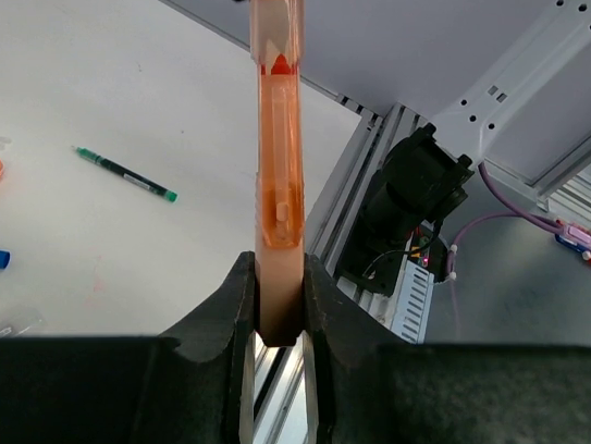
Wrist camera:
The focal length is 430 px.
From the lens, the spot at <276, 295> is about 0.116 meters away.
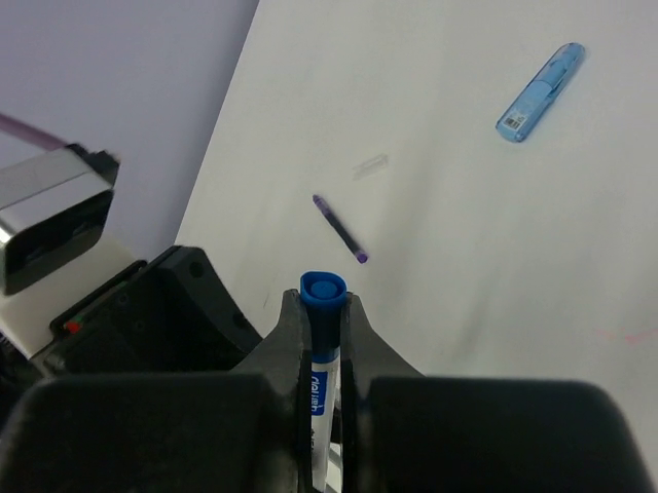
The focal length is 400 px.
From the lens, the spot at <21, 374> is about 0.193 meters away.
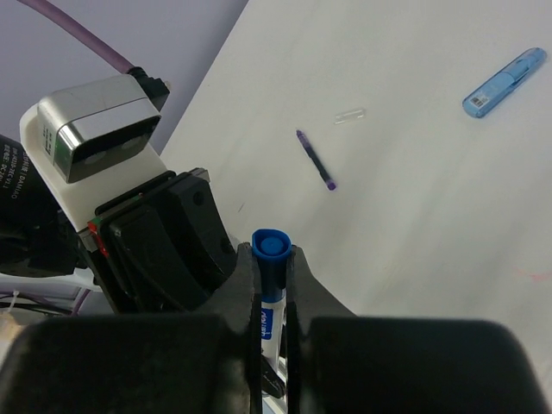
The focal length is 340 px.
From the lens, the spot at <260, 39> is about 0.614 meters away.
